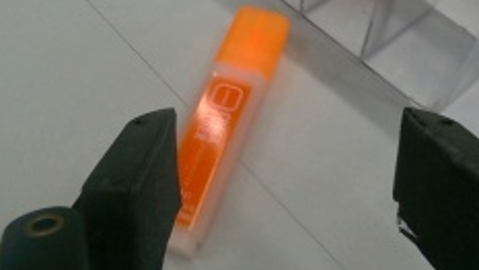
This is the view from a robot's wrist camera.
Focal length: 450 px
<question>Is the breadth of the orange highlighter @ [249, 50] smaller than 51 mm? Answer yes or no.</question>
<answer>Yes</answer>
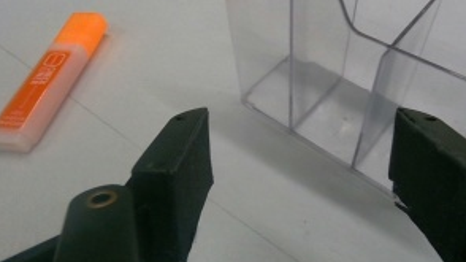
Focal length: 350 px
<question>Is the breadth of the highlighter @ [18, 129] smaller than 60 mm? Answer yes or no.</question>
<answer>Yes</answer>
